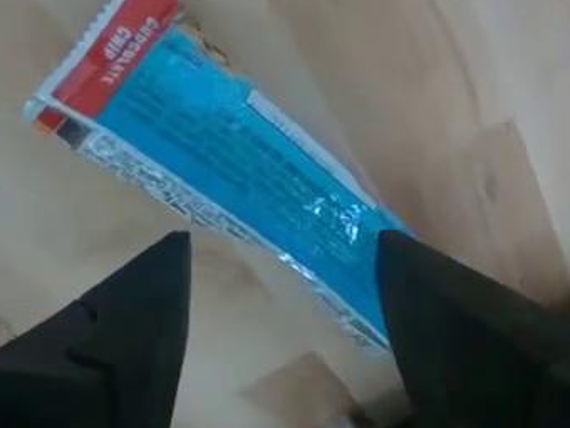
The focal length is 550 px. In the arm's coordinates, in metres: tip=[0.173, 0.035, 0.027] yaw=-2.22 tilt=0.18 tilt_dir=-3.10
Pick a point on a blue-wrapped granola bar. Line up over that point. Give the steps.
Blue-wrapped granola bar: at (217, 156)
Spot straight below the gripper: (265, 180)
Gap right in the image ≈ -0.011 m
Gap up in the image ≈ 0.007 m
Image right, in the arm's axes = (cos(yaw), sin(yaw)) = (cos(-2.22), sin(-2.22)) = (-0.605, -0.797)
Image up, in the arm's axes = (-sin(yaw), cos(yaw)) = (0.797, -0.605)
Move = gap right × image right + gap up × image up = -0.011 × (-0.605, -0.797) + 0.007 × (0.797, -0.605) = (0.012, 0.005) m
Goal = tip + move = (0.173, 0.035) + (0.012, 0.005) = (0.185, 0.040) m
Distance to move = √(0.012² + 0.005²) = 0.013 m
Already lined up (within 0.02 m)? 0.013 < 0.02, so yes
